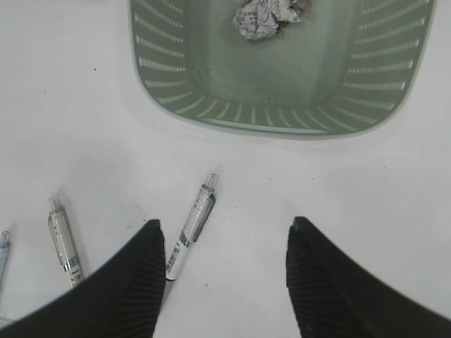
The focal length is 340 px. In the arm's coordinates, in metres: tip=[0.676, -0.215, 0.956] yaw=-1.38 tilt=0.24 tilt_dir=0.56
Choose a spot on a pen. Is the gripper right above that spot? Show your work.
Pen: at (206, 200)
Going straight down, the gripper lands at: (237, 146)
Error right in the image ≈ -0.025 m
Error up in the image ≈ -0.043 m
Image right, in the arm's axes = (cos(yaw), sin(yaw)) = (cos(-1.38), sin(-1.38)) = (0.190, -0.982)
Image up, in the arm's axes = (-sin(yaw), cos(yaw)) = (0.982, 0.190)
Move = error right · image right + error up · image up = -0.025 · (0.190, -0.982) + (-0.043) · (0.982, 0.190) = (-0.047, 0.016) m
Goal = tip + move = (0.676, -0.215) + (-0.047, 0.016) = (0.629, -0.199) m
Distance to move = √((-0.047)² + 0.016²) = 0.050 m
Lined up (within 0.02 m)? 0.050 ≥ 0.02, so no
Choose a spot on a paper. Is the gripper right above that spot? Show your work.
Paper: at (258, 17)
Going straight down, the gripper lands at: (237, 146)
Error right in the image ≈ 0.015 m
Error up in the image ≈ 0.095 m
Image right, in the arm's axes = (cos(yaw), sin(yaw)) = (cos(-1.38), sin(-1.38)) = (0.190, -0.982)
Image up, in the arm's axes = (-sin(yaw), cos(yaw)) = (0.982, 0.190)
Move = error right · image right + error up · image up = 0.015 · (0.190, -0.982) + 0.095 · (0.982, 0.190) = (0.096, 0.003) m
Goal = tip + move = (0.676, -0.215) + (0.096, 0.003) = (0.772, -0.212) m
Distance to move = √(0.096² + 0.003²) = 0.096 m
Lined up (within 0.02 m)? 0.096 ≥ 0.02, so no
